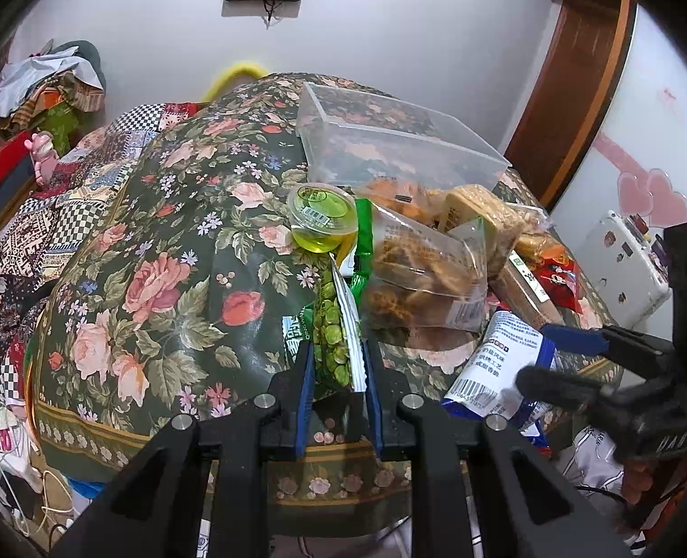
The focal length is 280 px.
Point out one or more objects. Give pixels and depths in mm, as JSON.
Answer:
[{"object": "green pea packet", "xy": [336, 334], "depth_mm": 108}, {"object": "counter", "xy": [160, 276], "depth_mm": 171}]

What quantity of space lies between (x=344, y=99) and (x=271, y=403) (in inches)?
14.86

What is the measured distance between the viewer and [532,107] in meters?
1.494

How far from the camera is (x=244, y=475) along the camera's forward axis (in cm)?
4.5

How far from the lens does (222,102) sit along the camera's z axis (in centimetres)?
53.0

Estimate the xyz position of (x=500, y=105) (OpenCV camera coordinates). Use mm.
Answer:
(1275, -1400, 1631)

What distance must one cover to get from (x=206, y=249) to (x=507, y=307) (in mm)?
248

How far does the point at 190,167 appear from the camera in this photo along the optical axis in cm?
27.0

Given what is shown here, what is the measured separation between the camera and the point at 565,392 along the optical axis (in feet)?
0.285

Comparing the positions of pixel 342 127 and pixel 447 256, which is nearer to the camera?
pixel 447 256

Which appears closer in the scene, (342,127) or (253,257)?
(253,257)

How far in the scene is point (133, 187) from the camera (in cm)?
28.7

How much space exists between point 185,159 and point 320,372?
0.320 meters

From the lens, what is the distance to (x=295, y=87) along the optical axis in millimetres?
579

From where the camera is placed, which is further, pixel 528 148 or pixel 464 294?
pixel 528 148

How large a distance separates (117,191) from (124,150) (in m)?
0.356

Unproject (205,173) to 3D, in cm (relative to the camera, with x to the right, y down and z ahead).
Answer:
(-15.1, -11.6, 26.0)

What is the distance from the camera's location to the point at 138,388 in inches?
5.07
